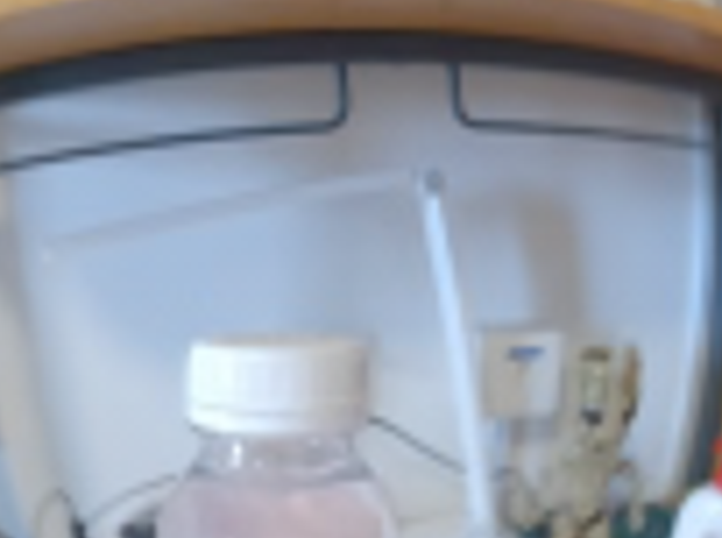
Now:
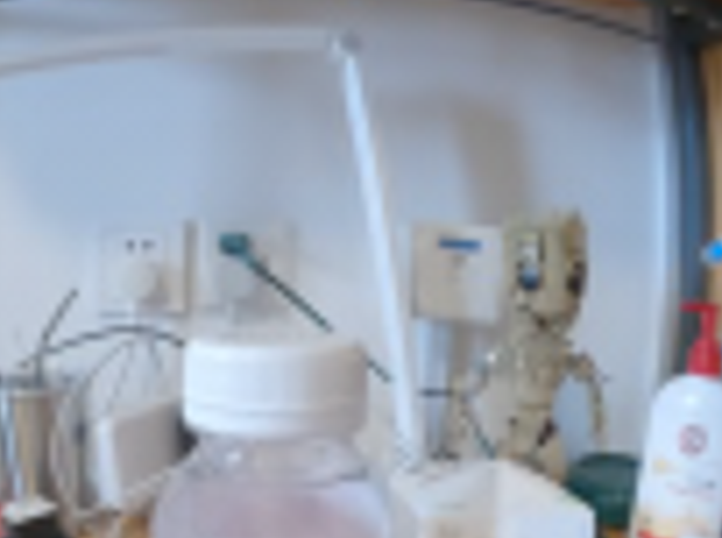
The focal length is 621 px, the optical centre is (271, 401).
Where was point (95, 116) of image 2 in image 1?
[170, 244]
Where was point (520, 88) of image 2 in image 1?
[577, 175]
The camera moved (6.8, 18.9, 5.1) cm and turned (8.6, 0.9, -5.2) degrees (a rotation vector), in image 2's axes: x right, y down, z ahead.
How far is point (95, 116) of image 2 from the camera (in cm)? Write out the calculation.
Same point in image 1: (170, 244)
Lens distortion: too large to triangulate
Depth by eye ≈ 49.9 cm
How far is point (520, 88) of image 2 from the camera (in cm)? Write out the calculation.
Same point in image 1: (577, 175)
Lens distortion: too large to triangulate
Depth by eye ≈ 51.0 cm
